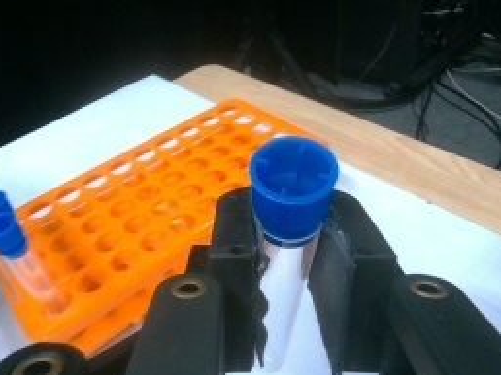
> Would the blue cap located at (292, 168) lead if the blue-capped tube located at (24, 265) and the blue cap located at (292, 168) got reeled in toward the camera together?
Yes.
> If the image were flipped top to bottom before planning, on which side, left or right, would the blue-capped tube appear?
Left.
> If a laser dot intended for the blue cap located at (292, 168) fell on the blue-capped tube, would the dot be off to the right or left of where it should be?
Left.
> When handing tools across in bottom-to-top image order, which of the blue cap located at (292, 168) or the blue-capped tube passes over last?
The blue cap.
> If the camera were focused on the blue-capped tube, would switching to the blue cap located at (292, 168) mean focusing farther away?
No.
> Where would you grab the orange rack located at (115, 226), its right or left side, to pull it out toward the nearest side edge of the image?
Left.
